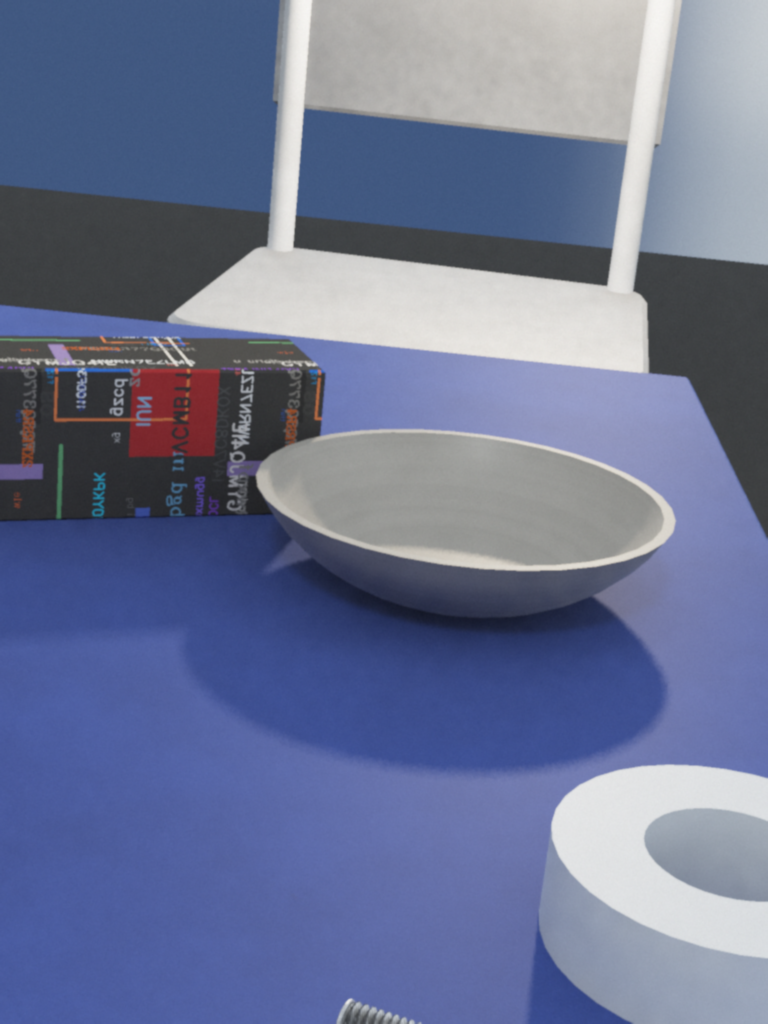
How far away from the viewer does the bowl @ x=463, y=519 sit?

The z-distance from the camera to the bowl @ x=463, y=519 is 49.8 cm.

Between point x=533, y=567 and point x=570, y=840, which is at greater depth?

From the camera's viewpoint, the farther of point x=533, y=567 and point x=570, y=840 is point x=533, y=567.

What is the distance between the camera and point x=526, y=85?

Measured from the camera, point x=526, y=85 is 176.0 cm away.

